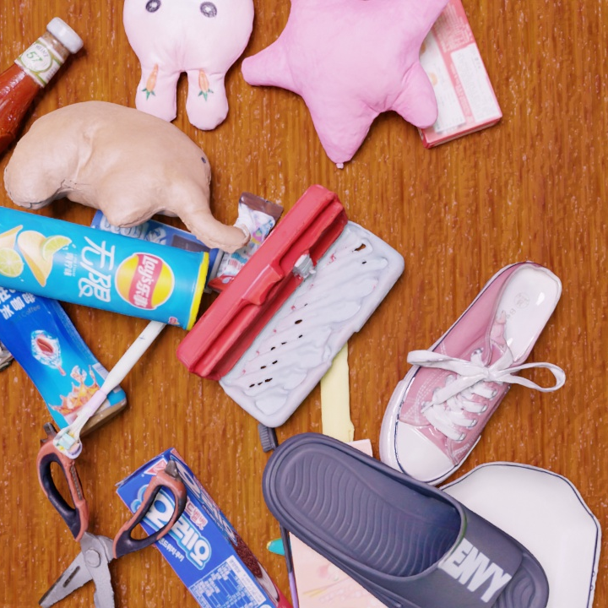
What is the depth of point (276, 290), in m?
0.638
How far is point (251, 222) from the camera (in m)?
0.713
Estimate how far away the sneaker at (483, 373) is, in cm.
68.8
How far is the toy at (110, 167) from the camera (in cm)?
68.8
